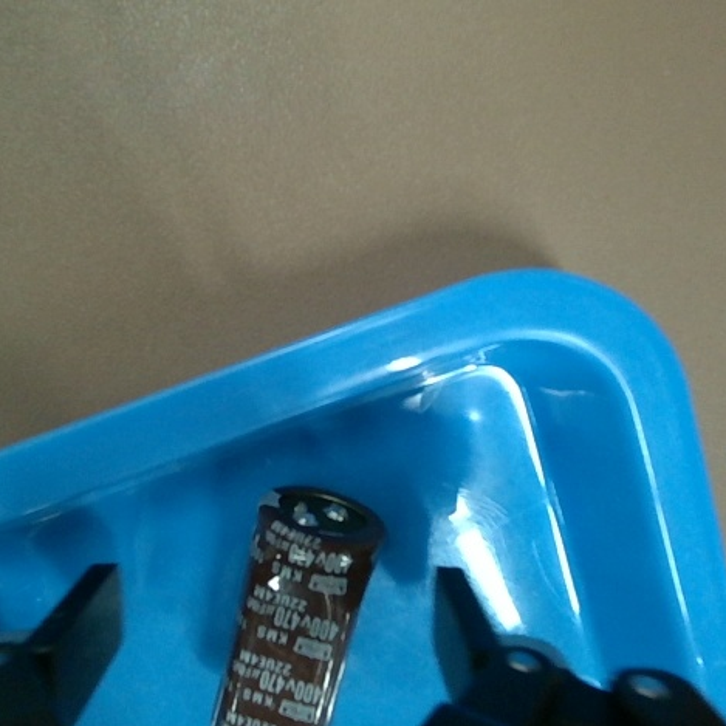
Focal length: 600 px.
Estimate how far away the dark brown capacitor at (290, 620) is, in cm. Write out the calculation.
Physical span: about 2.4 cm
Opposite edges: (241, 610), (350, 634)
Apparent span = sqrt((350 - 241)^2 + (634 - 610)^2) = 112 px
Distance = focal length * physical span / apparent span = 600 * 2.4 / 112 = 12.9 cm
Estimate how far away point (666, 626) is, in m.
0.136
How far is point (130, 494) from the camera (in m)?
0.149
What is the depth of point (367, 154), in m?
0.137
